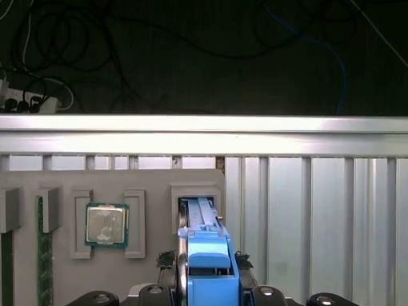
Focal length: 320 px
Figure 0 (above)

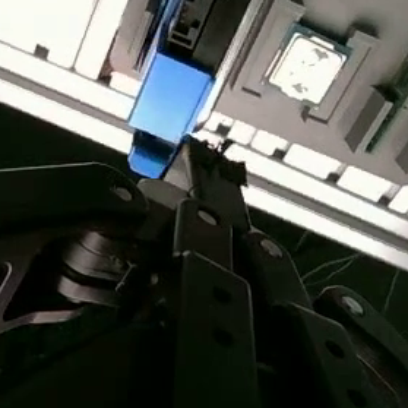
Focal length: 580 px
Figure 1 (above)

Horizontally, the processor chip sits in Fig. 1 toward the right.
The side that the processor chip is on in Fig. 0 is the left.
